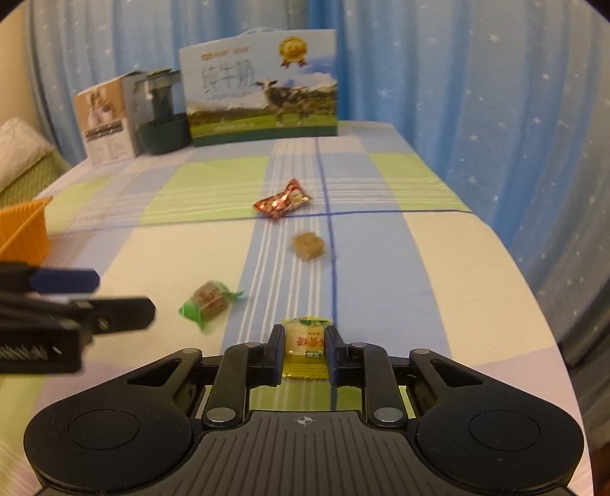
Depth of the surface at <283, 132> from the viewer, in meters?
That's 0.473 meters.
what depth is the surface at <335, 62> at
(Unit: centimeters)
That's 39.0 centimeters.
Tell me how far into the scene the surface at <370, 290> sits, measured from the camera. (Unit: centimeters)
Depth: 20.4 centimeters.
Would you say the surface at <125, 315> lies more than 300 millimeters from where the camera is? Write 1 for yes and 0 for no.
0
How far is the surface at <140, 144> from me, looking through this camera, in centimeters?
It's 49.4 centimeters away.
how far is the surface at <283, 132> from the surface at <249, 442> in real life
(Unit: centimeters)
Around 50.4 centimeters.
